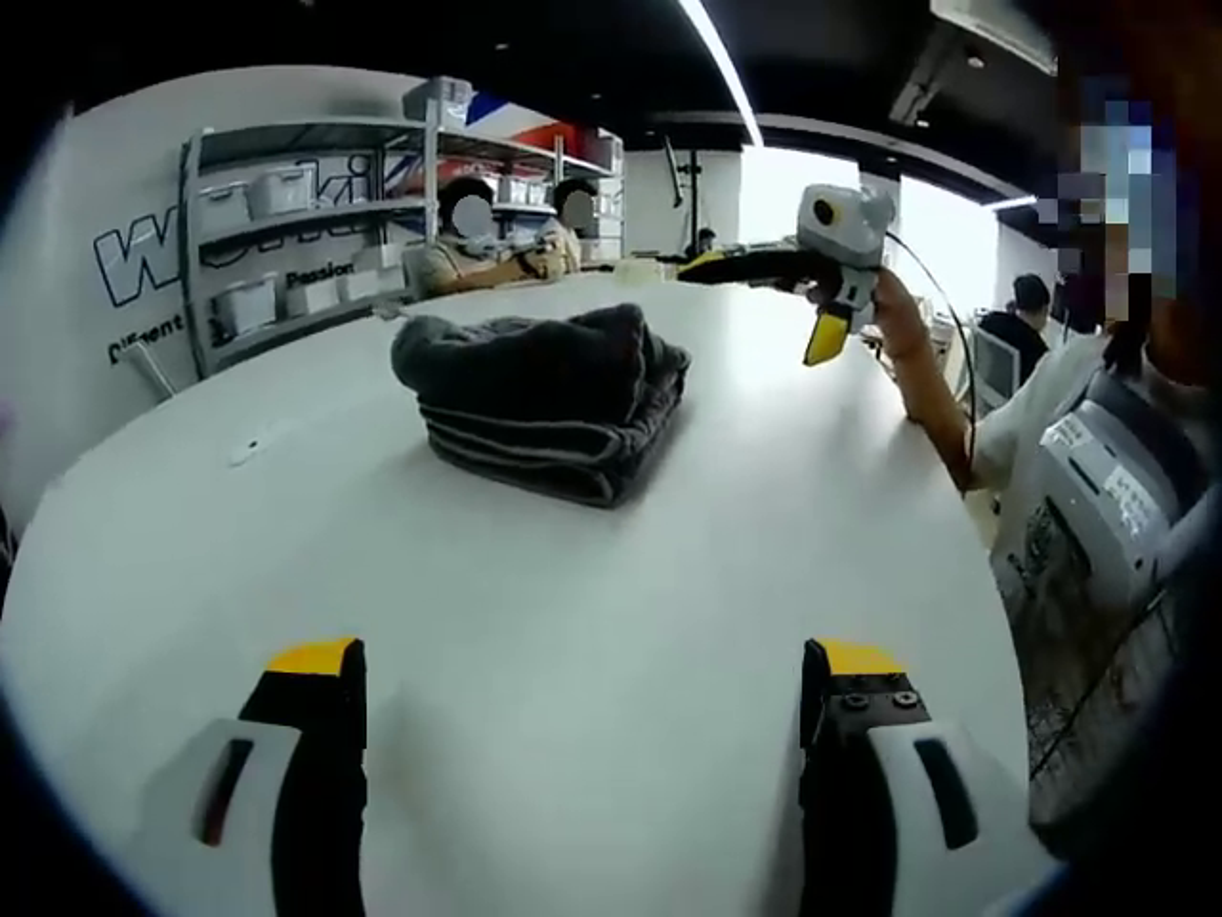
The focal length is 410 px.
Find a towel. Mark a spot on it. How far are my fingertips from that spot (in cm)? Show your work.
Where the fingertips would meet: pixel (595, 616), depth ≈ 12.4 cm
Towel: pixel (558, 409), depth ≈ 22.4 cm
Ahead = object depth - fingertip depth = 22.4 - 12.4 = 10.0 cm
Right of the fingertips ≈ -2.3 cm
Down from the fingertips ≈ -7.9 cm
Straight-line distance = √(ahead² + right² + down²) = √(10.0² + (-2.3)² + (-7.9)²) = 12.9 cm
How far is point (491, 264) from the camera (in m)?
1.485
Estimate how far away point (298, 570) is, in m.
0.167
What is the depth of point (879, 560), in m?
0.183
